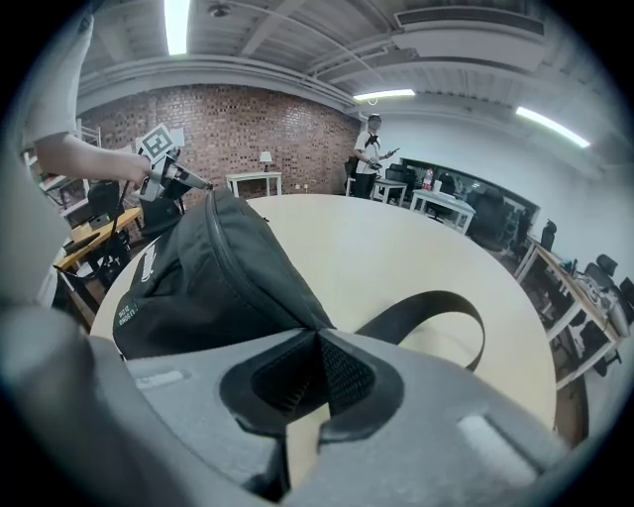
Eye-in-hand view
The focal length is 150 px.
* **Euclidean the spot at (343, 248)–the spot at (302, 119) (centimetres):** 364
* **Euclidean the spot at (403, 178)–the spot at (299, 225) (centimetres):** 419
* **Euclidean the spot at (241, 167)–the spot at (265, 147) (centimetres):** 63
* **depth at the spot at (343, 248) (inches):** 12
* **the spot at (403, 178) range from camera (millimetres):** 3375
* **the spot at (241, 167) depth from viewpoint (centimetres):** 233
